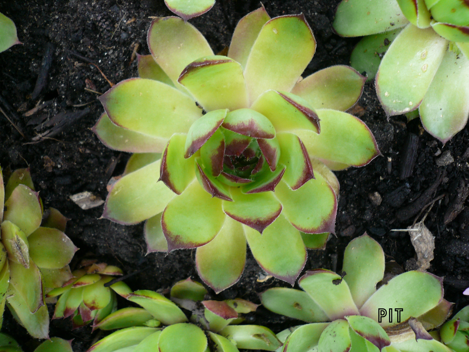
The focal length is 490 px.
depth from camera for the outer rosette leaf @ (x=150, y=108)
Answer: 0.17 metres
Give me the depth of the houseleek rosette @ (x=234, y=145).
Answer: 0.17 metres
quick q: the spot at pixel (x=179, y=205) farther from cam than the spot at pixel (x=449, y=172)?
Answer: nope
